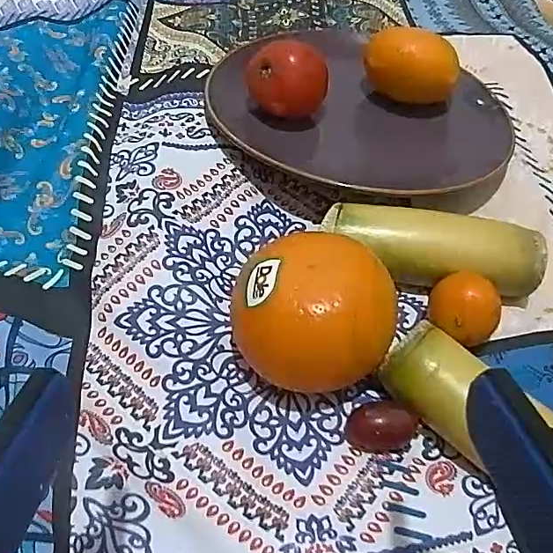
the depth move for the large stickered orange at (313, 311) to reach the red fruit at (287, 78), relative to the camera, is farther
Looking at the image, the brown plate at (358, 161) is positioned relative to the red fruit at (287, 78) in this vertical direction: down.
toward the large stickered orange at (313, 311), the camera-relative depth direction for the brown plate at (358, 161): closer
In image terms, the vertical direction the large stickered orange at (313, 311) must move to reach the red fruit at (287, 78) is up.
